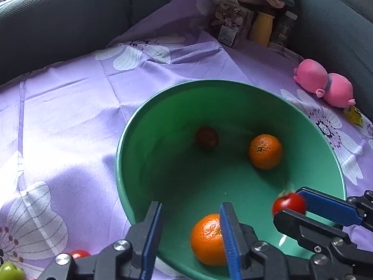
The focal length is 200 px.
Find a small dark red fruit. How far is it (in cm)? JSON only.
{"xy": [207, 138], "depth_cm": 23.3}
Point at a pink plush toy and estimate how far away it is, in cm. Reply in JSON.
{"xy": [325, 83], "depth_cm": 39.3}
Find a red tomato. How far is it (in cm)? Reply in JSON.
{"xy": [288, 203], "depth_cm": 12.5}
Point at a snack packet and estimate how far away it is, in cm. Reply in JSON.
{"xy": [231, 21], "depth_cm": 42.1}
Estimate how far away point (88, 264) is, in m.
0.068
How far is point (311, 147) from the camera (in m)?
0.199
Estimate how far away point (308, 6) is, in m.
0.470
